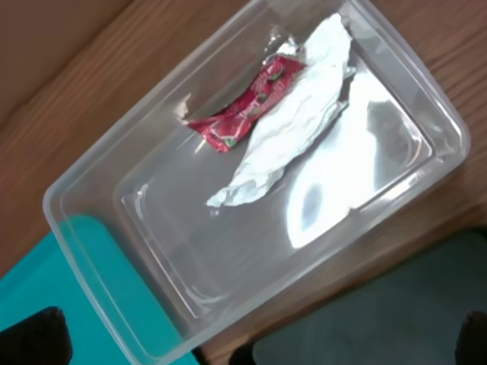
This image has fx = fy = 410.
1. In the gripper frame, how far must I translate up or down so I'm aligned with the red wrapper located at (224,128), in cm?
down: 4.4 centimeters
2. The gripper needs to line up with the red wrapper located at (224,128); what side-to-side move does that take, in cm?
left: 3.8 centimeters
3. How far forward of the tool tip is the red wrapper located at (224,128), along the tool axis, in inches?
12.0 inches
